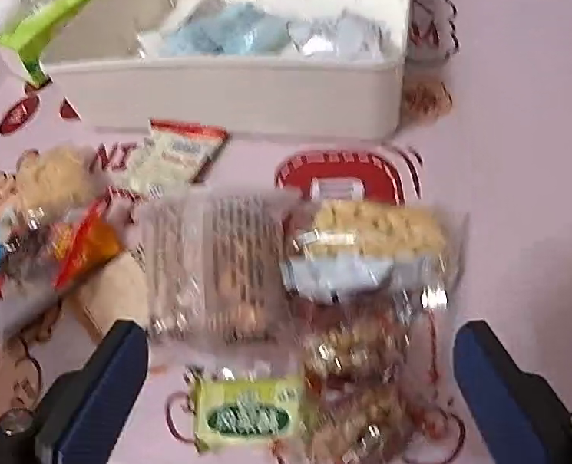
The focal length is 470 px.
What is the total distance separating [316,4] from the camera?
0.481 meters

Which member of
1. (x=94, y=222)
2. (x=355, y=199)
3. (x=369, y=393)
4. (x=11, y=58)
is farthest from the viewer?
(x=11, y=58)

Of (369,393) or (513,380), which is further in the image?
(369,393)

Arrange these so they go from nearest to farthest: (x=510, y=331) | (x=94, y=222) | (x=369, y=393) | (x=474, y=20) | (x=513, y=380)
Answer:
(x=513, y=380)
(x=369, y=393)
(x=510, y=331)
(x=94, y=222)
(x=474, y=20)

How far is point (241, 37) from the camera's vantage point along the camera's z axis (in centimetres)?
42.5

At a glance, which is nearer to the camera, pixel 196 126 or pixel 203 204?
pixel 203 204

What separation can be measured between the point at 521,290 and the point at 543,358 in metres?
0.048

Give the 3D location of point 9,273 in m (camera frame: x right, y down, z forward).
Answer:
(-0.204, 0.034, 0.303)

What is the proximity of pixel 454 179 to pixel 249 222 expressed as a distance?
0.157m

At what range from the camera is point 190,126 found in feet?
1.250

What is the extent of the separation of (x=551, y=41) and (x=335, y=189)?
29.3 cm

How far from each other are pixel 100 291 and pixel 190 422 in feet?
0.361

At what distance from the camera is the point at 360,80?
0.295m

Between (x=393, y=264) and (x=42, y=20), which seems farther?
(x=42, y=20)

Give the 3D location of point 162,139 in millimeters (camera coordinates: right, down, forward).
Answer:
(-102, -75, 373)

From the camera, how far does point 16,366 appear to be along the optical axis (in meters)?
0.297

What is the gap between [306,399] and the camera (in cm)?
24.3

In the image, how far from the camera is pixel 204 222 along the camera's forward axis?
27.1 centimetres

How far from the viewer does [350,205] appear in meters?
0.298

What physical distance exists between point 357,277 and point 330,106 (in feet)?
0.445

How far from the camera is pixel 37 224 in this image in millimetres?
328

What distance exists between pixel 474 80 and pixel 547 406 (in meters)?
0.367

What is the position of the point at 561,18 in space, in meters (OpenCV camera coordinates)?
(0.307, -0.233, 0.417)
